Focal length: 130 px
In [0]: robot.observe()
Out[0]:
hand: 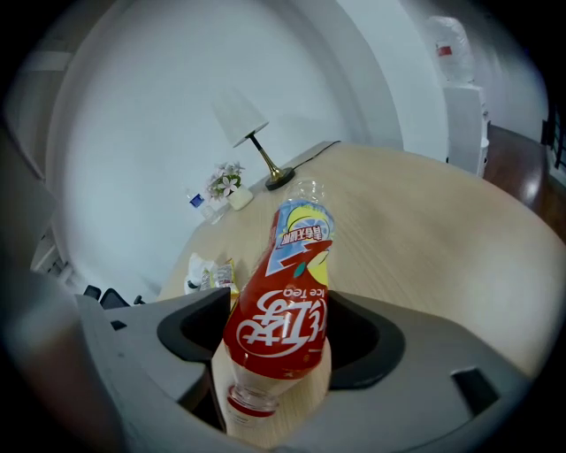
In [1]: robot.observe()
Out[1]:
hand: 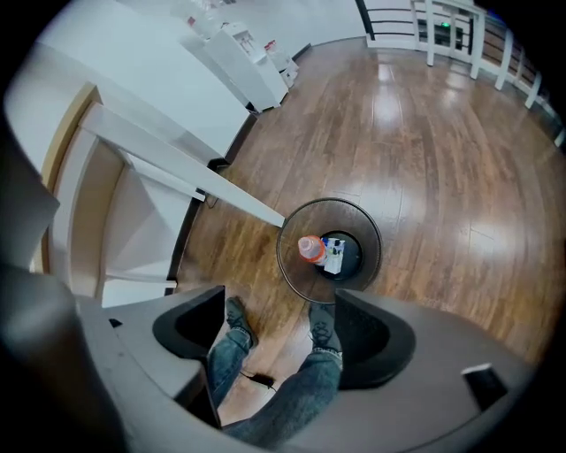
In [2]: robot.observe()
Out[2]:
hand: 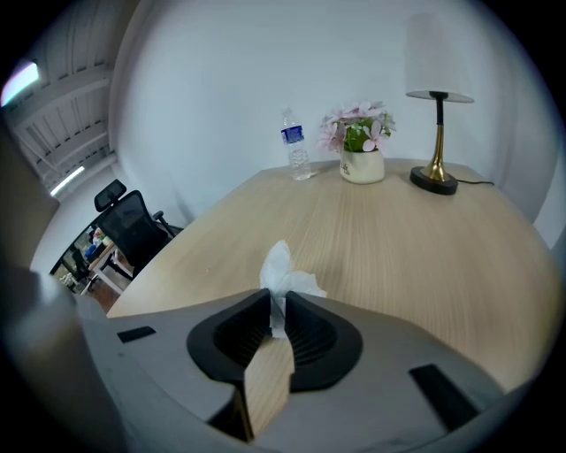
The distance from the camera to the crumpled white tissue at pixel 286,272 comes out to 0.110 metres.
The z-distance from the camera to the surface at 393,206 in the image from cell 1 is 0.430 metres.
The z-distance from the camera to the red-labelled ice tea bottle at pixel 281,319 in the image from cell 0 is 0.058 metres.
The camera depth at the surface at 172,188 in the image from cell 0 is 0.679 metres.
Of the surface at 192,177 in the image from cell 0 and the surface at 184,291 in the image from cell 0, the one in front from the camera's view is the surface at 184,291 in the image from cell 0.
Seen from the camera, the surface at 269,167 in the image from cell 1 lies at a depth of 0.814 metres.
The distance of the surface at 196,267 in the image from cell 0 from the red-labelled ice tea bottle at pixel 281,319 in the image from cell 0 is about 0.311 metres.
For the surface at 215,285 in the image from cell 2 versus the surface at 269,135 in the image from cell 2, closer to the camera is the surface at 215,285 in the image from cell 2.
